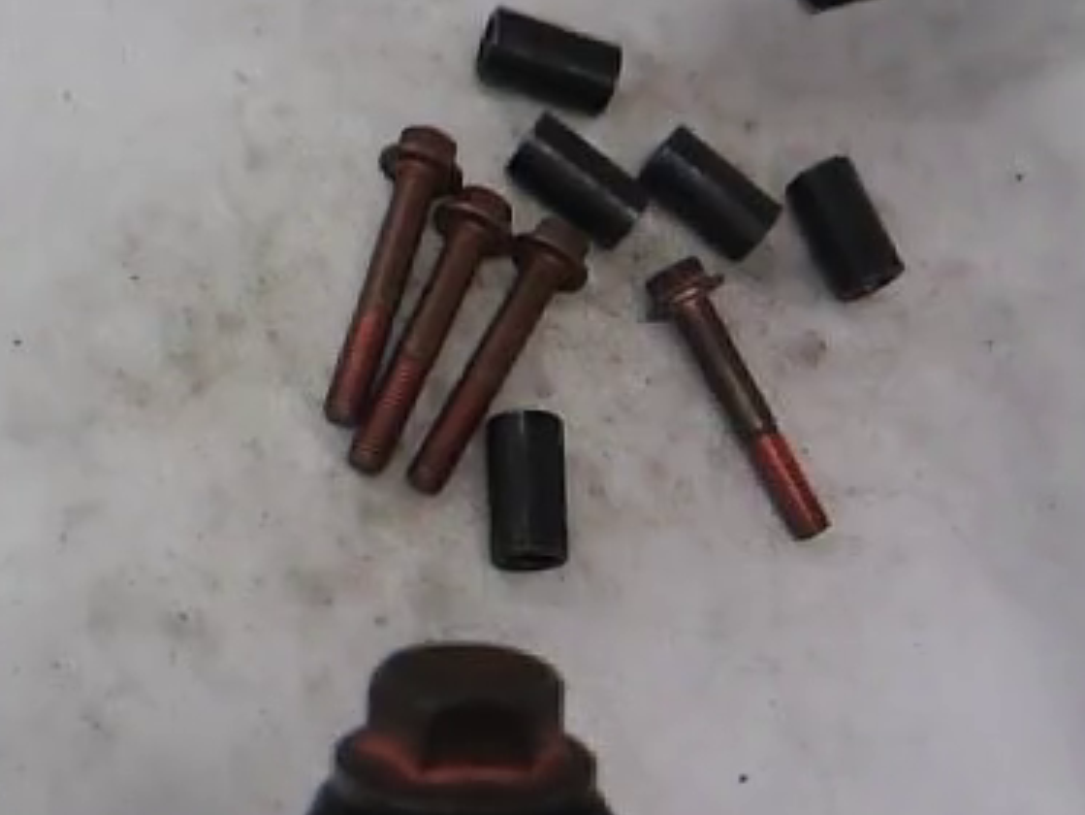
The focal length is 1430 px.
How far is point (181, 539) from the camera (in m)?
0.309
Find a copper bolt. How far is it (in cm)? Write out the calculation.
Position in the image: (420, 164)
Endpoints: (332, 378), (437, 131)
Apparent size = sqrt((437 - 332)^2 + (378 - 131)^2) = 268 px
True size ≈ 6.5 cm
Depth = focal length * true size / apparent size = 1430 * 6.5 / 268 = 34.7 cm
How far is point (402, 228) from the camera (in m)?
0.337
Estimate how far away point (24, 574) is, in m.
0.296
